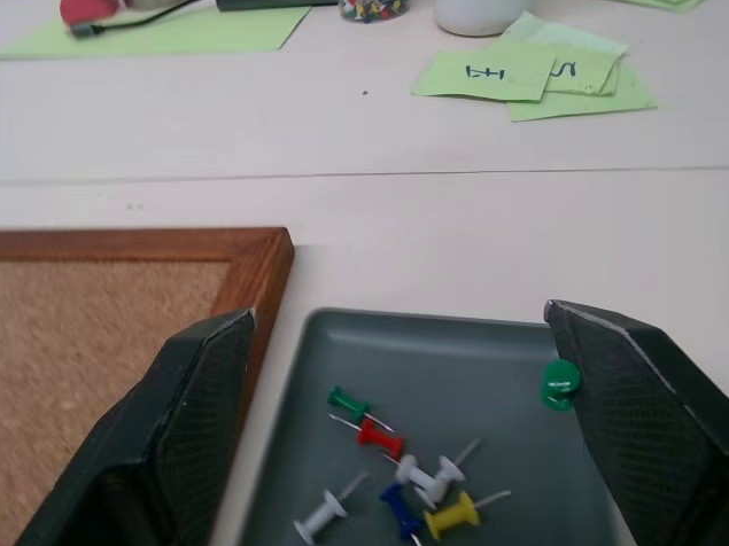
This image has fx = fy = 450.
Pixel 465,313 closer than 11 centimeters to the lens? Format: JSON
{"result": false}
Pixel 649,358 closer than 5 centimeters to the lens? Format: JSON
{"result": false}
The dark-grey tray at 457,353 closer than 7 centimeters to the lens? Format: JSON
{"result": false}
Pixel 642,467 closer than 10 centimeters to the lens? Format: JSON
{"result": true}
